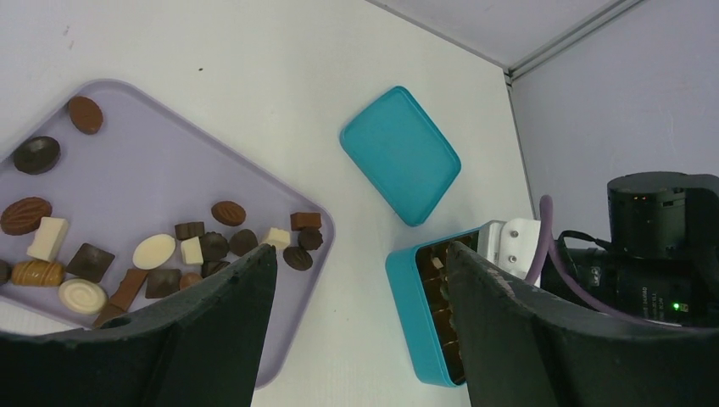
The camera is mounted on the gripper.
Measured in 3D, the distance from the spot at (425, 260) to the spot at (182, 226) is thirty-one centimetres.
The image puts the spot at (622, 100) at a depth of seventy-two centimetres.
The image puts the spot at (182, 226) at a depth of thirty-six centimetres.
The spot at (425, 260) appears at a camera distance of fifty-one centimetres.
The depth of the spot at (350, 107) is fifty-six centimetres.
